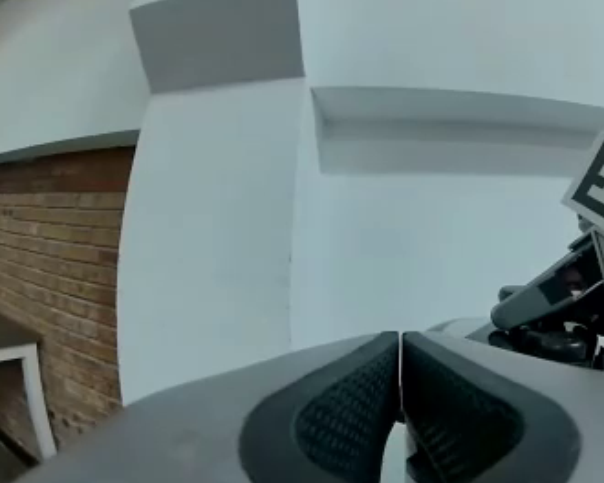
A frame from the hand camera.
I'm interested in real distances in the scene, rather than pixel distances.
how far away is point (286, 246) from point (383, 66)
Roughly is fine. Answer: The distance separating point (383, 66) and point (286, 246) is roughly 17in.
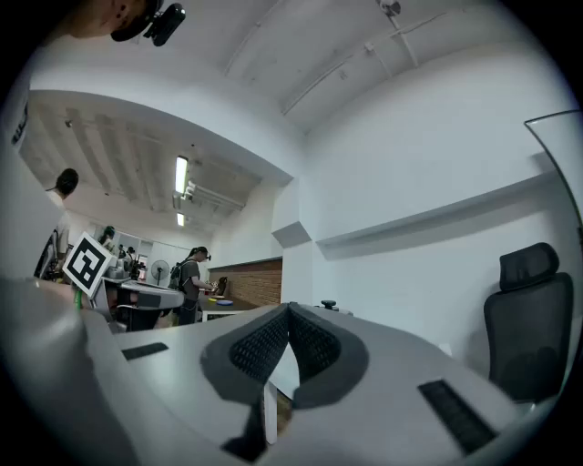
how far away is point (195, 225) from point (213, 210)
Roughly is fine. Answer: The distance separating point (213, 210) and point (195, 225) is roughly 60in.
